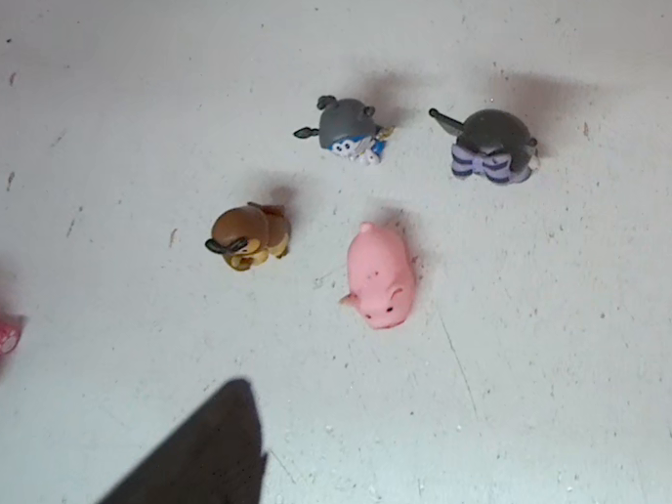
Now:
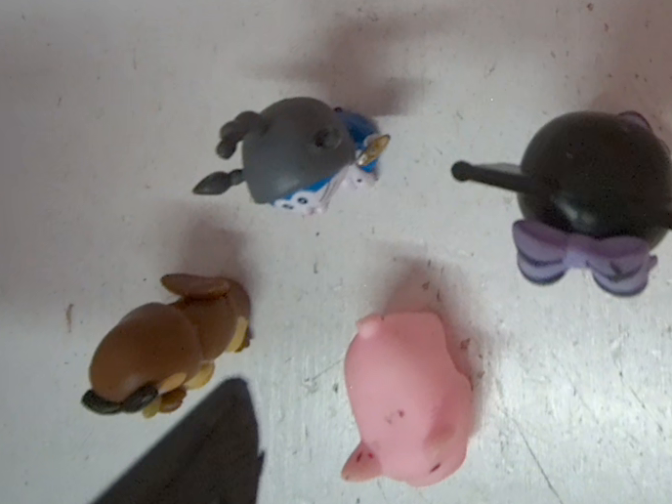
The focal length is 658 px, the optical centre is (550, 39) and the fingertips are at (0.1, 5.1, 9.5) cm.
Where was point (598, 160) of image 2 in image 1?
[498, 122]
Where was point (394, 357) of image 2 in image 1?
[377, 242]
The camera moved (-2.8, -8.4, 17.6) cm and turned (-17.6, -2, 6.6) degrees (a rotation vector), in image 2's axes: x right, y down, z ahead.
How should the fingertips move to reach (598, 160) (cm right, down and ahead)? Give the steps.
Same point in image 1: (498, 122)
Lens distortion: small
Without the rotation = (498, 122) rotated by (17.6, 2, -6.6) degrees = (519, -77)
Parallax in y = -77 - 160 = -237 px
Pixels from centre = -77 - 39 = -116 px
Depth = (focal length * move down - pixels from centre * move ahead) / parallax = (658 * (-8.4) - (-116) * 17.6) / (-237) = (-5527.2 - (-2041.6)) / (-237) = -3485.6 / (-237) = 14.7 cm
Right of the camera ~ 1.1 cm
Down from the camera ~ 2.5 cm
From the fingertips = (right, down, depth) - fingertips = (1.1, 2.5, 14.7) - (0.1, 5.1, 9.5) = (1.0, -2.6, 5.2) cm
Between the fingers? no
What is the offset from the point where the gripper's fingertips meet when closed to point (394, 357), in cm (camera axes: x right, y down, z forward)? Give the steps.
Same point in image 1: (377, 242)
Lens distortion: small
Without the rotation = (377, 242) rotated by (17.6, 2, -6.6) degrees = (421, 49)
Parallax in y = 49 - 357 = -308 px
Pixels from centre = 49 - 39 = 10 px
Depth = (focal length * move down - pixels from centre * move ahead) / parallax = (658 * (-8.4) - 10 * 17.6) / (-308) = (-5527.2 - 176) / (-308) = -5703.2 / (-308) = 18.5 cm
Right of the camera ~ -4.4 cm
Down from the camera ~ 8.3 cm
From the fingertips = (right, down, depth) - fingertips = (-4.4, 8.3, 18.5) - (0.1, 5.1, 9.5) = (-4.5, 3.2, 9.0) cm
Between the fingers? no
